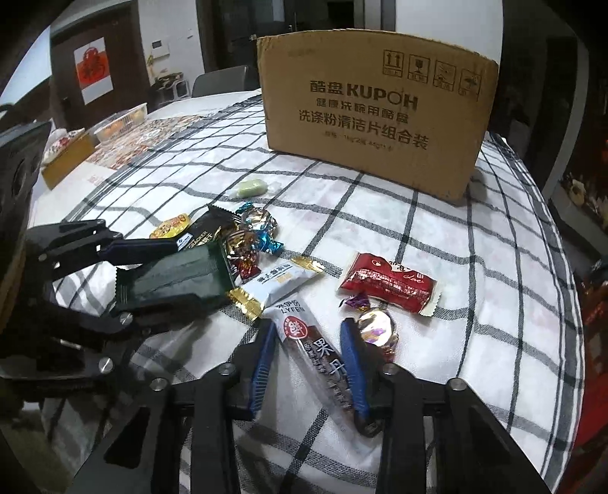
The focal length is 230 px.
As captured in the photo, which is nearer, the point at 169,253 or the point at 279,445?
the point at 279,445

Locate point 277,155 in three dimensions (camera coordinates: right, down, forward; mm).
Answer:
(-38, -131, 267)

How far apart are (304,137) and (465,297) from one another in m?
0.221

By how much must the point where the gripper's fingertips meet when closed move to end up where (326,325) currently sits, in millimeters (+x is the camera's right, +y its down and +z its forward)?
(10, 0, 1)

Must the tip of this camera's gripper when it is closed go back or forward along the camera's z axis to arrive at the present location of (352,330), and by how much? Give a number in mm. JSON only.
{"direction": "back", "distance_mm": 23}

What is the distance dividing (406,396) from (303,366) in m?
0.063

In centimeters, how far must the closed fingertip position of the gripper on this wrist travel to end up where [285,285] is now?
2.7

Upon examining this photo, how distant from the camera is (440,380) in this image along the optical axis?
10.0cm

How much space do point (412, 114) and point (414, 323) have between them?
16.6 cm

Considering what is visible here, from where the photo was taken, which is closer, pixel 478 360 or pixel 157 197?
pixel 478 360

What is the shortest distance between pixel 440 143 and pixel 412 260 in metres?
0.109

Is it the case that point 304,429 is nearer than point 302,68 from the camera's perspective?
Yes

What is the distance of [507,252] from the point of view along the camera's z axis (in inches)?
6.19

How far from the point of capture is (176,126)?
1.501 ft

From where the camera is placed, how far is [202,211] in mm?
198

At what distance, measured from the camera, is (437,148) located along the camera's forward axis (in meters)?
0.165

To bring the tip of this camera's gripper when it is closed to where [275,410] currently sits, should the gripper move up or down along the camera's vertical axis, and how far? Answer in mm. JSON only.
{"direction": "down", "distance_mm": 39}

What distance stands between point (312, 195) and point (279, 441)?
0.192 meters

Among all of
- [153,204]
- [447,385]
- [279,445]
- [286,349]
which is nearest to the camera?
[447,385]

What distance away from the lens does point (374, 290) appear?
0.132m

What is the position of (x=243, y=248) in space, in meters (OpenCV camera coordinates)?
(-0.042, -0.009, 0.150)

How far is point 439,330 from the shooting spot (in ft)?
0.396

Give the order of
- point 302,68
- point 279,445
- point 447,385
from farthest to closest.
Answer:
1. point 302,68
2. point 279,445
3. point 447,385

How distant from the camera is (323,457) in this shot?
3.29 inches

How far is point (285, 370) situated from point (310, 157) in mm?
230

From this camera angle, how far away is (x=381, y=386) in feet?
0.232

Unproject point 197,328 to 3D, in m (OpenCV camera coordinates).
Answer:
(-0.069, 0.042, 0.131)
